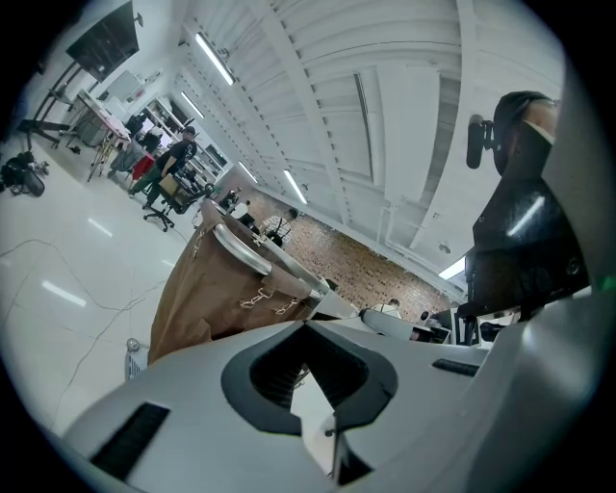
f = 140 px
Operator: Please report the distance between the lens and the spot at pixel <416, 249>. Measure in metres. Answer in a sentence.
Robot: By my estimate, the spot at pixel <416, 249> is 2.71 m from the camera.
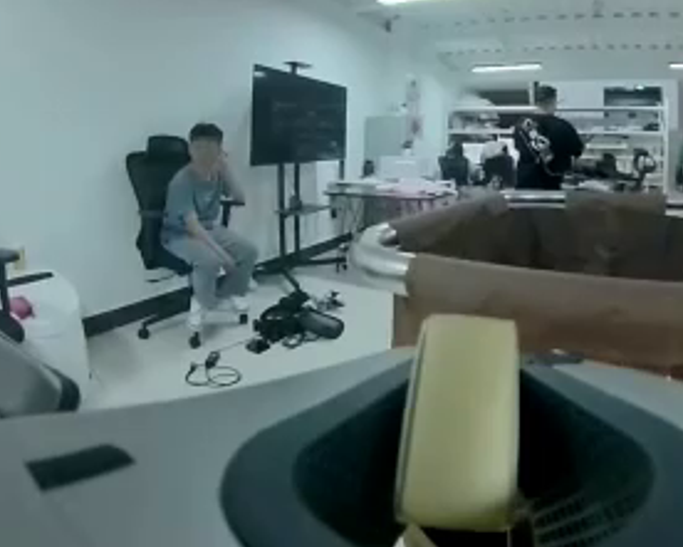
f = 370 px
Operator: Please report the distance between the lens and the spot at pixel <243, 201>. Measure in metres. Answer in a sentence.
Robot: By my estimate, the spot at pixel <243, 201> is 2.64 m from the camera.
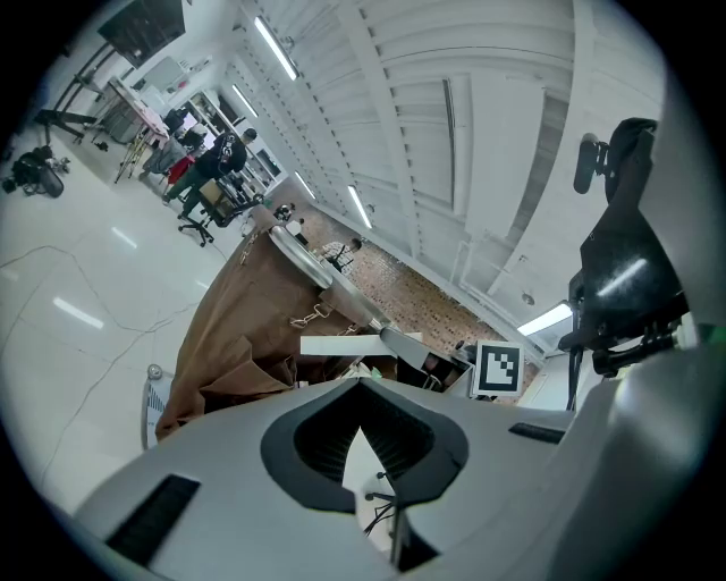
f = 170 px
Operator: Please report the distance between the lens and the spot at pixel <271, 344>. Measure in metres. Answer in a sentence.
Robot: By my estimate, the spot at pixel <271, 344> is 0.26 m from the camera.
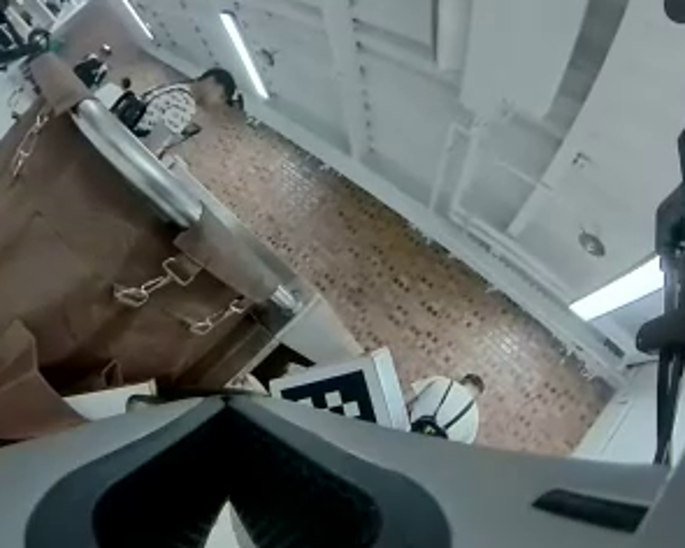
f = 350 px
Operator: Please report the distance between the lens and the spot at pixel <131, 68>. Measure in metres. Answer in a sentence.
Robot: By my estimate, the spot at pixel <131, 68> is 3.41 m from the camera.
